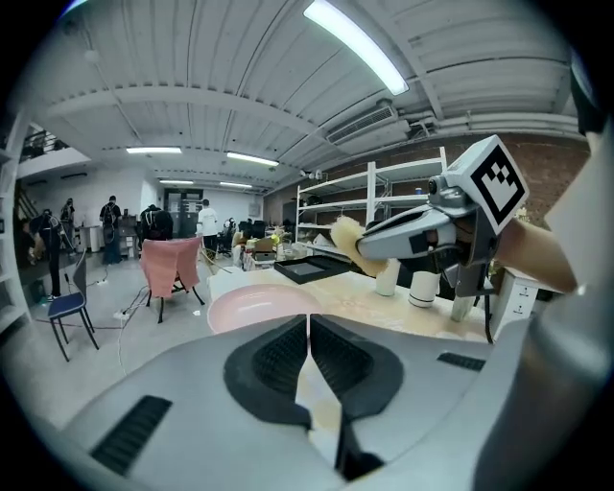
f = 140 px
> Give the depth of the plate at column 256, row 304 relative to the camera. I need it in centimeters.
36.4 cm
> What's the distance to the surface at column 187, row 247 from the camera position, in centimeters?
122.1 cm
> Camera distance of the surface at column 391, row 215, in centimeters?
226.2 cm
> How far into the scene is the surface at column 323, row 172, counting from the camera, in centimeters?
361.5 cm
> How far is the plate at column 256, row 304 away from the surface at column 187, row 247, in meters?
1.376 m
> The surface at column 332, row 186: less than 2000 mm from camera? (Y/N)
N
